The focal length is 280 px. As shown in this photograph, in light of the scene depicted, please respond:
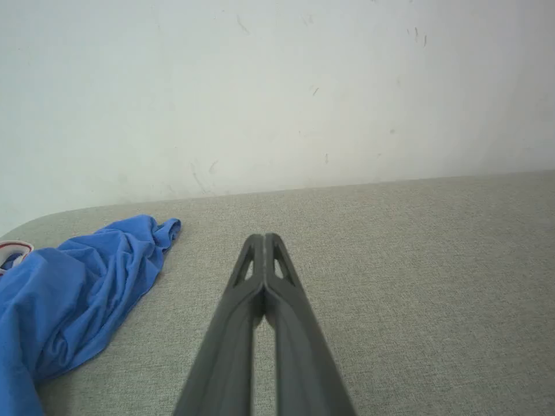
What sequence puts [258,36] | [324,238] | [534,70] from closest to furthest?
[324,238] → [258,36] → [534,70]

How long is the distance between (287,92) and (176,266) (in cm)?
34.3

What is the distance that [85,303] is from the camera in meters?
0.241

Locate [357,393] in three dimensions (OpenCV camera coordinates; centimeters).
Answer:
(5.5, 12.8, 19.8)

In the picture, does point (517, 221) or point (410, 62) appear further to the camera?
point (410, 62)

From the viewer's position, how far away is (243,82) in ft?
1.548

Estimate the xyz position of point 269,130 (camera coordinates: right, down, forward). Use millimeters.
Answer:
(-16, -143, 524)

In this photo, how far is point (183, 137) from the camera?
51.9 cm

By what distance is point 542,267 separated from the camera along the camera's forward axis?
28.2cm

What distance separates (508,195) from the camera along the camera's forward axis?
40.7 centimetres

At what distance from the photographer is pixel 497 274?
0.276 m

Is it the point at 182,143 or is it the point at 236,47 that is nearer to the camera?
the point at 236,47

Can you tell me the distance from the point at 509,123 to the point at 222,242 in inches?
23.61

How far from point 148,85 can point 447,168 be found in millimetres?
602

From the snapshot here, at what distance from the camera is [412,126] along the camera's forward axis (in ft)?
1.769

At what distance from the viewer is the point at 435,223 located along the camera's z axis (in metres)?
0.350

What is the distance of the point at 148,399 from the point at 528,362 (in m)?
0.278

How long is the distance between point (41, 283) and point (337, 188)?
375 millimetres

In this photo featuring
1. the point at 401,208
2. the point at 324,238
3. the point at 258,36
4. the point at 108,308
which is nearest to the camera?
the point at 108,308

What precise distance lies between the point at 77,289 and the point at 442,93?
1.991 ft

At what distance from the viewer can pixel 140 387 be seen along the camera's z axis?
8.09 inches

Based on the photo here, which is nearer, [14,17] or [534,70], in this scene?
[14,17]

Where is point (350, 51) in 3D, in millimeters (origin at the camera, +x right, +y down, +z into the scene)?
(117, -255, 455)
